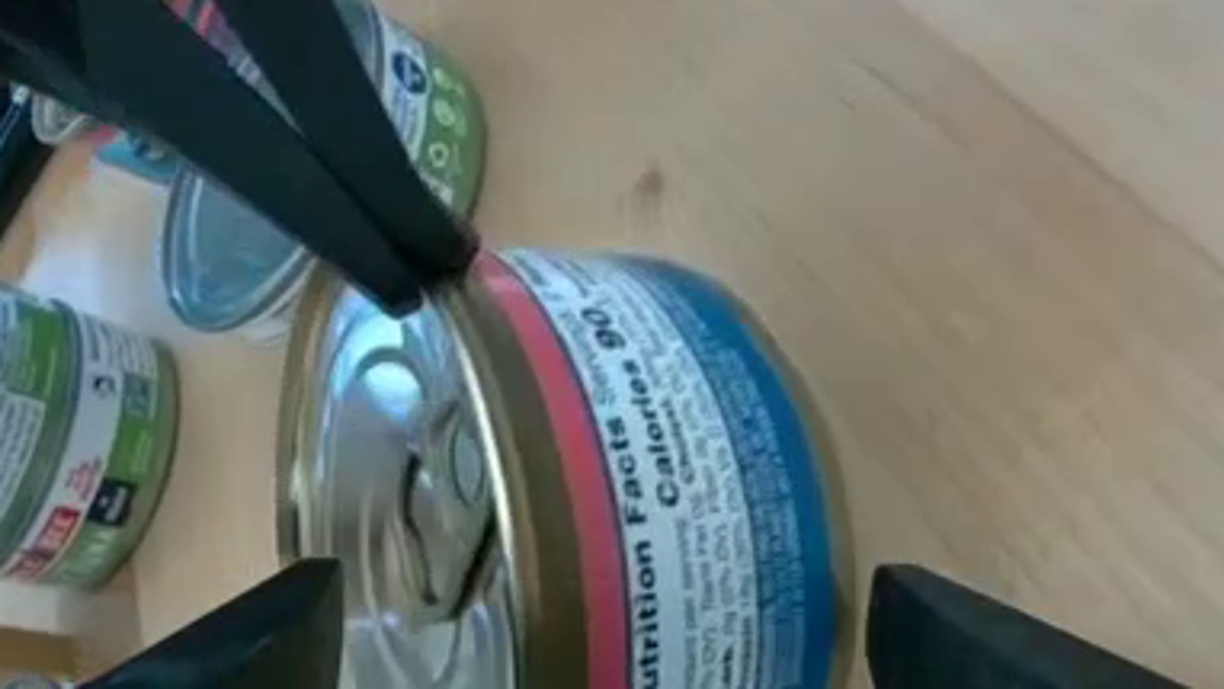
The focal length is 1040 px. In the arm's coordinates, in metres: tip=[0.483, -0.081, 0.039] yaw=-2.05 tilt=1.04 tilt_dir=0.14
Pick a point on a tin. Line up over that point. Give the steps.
Tin: at (555, 463)
Where the gripper would land: (828, 665)
Gap right in the image: about 0.011 m (measured in the arm's xy plane; from this camera angle, the point appears left of the landing spot)
Gap up in the image: about 0.007 m
Image right, in the arm's axes = (cos(yaw), sin(yaw)) = (cos(-2.05), sin(-2.05)) = (-0.461, -0.887)
Image up, in the arm's axes = (-sin(yaw), cos(yaw)) = (0.887, -0.461)
Move = gap right * image right + gap up * image up = 0.011 * (-0.461, -0.887) + 0.007 * (0.887, -0.461) = (0.001, -0.013) m
Target = tip + move = (0.483, -0.081) + (0.001, -0.013) = (0.484, -0.094) m
Distance to move = sqrt(0.001^2 + (-0.013)^2) = 0.013 m
Lined up before the move (within 0.02 m)? 0.013 < 0.02, so yes
